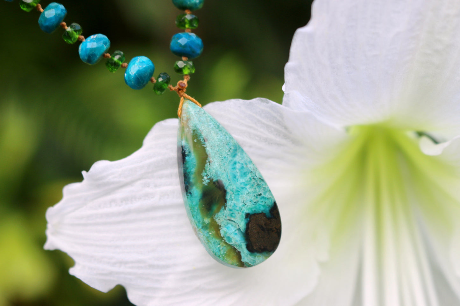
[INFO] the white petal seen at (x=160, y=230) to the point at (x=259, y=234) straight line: 28 mm
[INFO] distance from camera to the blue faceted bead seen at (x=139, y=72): 182 mm
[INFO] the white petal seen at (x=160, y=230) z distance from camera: 188 mm
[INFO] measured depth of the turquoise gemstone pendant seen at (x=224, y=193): 179 mm
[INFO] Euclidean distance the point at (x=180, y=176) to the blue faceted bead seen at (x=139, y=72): 30 mm
